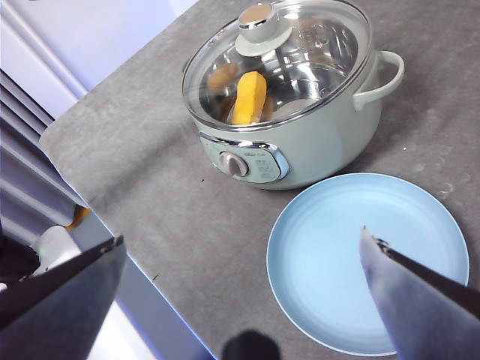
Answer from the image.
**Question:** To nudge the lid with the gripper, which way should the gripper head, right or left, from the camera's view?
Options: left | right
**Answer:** right

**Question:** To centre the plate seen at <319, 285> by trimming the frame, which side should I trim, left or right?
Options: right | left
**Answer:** left

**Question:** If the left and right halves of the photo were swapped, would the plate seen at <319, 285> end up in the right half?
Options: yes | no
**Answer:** no

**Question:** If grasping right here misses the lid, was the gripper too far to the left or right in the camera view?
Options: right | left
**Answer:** left

